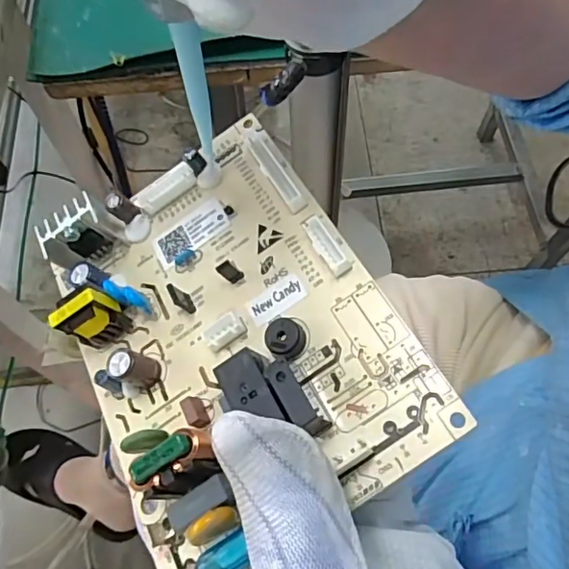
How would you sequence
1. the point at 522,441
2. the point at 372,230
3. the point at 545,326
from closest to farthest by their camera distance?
the point at 522,441, the point at 545,326, the point at 372,230

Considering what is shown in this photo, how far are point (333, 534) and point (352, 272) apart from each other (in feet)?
0.252

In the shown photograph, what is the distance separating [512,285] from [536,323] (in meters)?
0.070

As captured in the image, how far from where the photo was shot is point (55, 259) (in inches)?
7.85

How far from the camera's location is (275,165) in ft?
0.642

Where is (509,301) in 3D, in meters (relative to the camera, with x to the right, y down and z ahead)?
(0.187, 0.014, 0.442)

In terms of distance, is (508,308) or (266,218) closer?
(266,218)

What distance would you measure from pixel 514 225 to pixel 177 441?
3.687ft

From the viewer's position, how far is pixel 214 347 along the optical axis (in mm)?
181

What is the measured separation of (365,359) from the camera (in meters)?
0.163

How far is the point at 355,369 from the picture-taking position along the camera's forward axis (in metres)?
0.163

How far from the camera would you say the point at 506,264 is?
111.3 cm

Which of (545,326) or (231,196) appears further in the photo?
(545,326)

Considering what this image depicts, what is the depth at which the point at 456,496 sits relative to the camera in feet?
1.182

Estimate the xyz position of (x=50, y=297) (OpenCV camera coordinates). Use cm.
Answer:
(-47.2, 2.5, 111.3)

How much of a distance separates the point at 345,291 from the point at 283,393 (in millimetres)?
40

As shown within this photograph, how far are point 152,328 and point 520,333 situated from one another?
31.2 cm

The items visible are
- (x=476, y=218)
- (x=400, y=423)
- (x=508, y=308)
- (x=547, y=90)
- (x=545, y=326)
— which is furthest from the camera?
(x=476, y=218)

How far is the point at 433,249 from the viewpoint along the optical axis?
3.686 ft

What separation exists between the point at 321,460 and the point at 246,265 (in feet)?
0.249

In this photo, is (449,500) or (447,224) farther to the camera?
(447,224)

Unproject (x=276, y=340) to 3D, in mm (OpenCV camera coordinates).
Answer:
(-2, 17, 168)

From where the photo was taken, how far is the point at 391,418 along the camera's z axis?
0.155 meters
